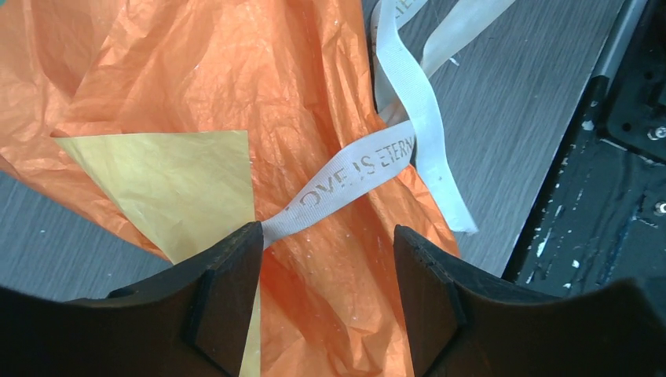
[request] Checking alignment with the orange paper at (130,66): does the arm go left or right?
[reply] Left, as far as I can tell.
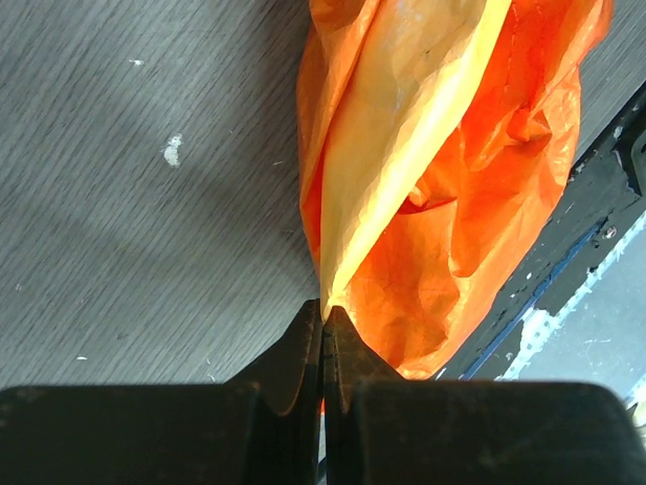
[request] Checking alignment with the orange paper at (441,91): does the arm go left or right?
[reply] Right, as far as I can tell.
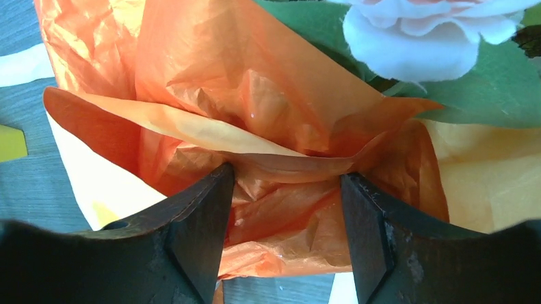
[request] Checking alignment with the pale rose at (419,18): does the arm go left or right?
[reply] Right, as far as I can tell.
